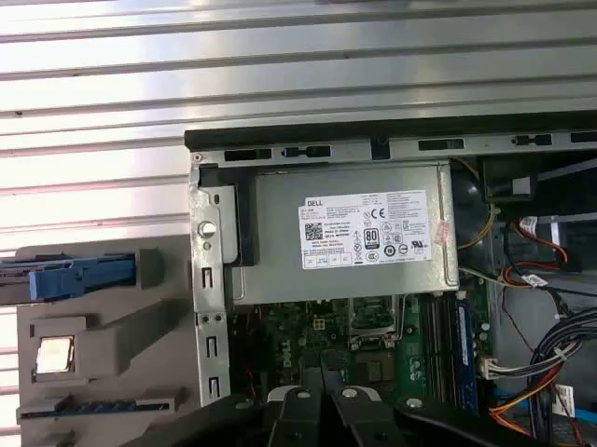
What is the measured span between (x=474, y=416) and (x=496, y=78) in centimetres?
39.9

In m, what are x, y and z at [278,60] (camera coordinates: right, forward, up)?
(-0.019, 0.388, 0.176)

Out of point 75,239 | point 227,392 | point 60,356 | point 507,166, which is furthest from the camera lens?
point 75,239

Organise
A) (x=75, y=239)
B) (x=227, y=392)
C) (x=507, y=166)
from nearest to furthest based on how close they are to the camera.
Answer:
(x=227, y=392) < (x=507, y=166) < (x=75, y=239)

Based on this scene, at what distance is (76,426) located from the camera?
0.357m

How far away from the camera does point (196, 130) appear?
207 millimetres

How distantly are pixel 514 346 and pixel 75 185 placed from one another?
1.585ft

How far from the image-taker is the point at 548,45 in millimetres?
397

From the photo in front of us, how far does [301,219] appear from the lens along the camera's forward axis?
0.221 m

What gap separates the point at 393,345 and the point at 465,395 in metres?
0.079

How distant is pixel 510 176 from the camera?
8.97 inches

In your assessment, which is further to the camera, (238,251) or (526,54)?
(526,54)

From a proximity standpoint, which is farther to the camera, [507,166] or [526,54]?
[526,54]

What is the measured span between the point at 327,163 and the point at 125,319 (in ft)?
0.597

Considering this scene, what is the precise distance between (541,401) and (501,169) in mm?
219

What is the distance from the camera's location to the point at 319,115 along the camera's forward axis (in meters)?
0.387

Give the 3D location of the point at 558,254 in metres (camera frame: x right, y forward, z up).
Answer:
(0.215, 0.300, -0.022)

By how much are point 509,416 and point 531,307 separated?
0.115 m

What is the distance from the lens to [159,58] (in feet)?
1.264

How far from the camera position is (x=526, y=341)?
0.382 metres

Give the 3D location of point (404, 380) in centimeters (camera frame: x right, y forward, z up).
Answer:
(10.5, 35.7, -14.8)

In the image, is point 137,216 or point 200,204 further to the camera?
point 137,216

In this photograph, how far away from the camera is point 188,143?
206 mm
